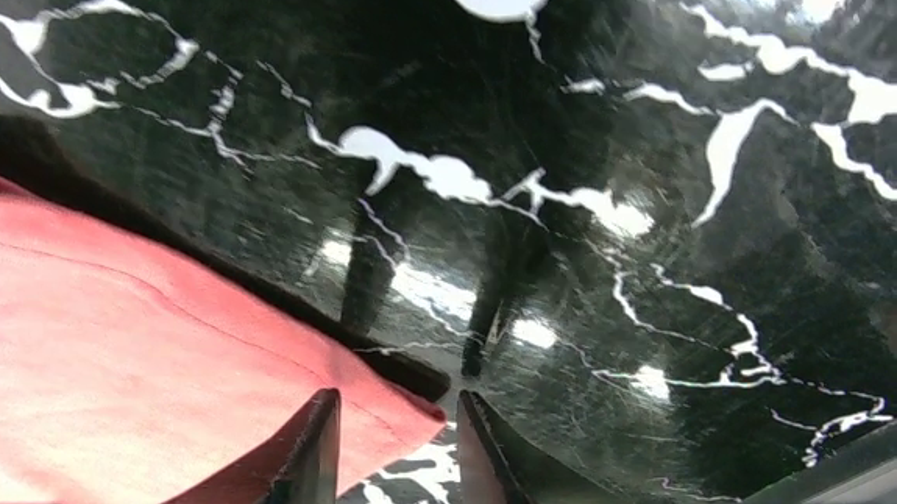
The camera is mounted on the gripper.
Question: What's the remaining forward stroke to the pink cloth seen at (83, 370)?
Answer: 22 mm

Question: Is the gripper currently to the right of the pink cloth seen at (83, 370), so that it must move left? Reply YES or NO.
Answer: YES

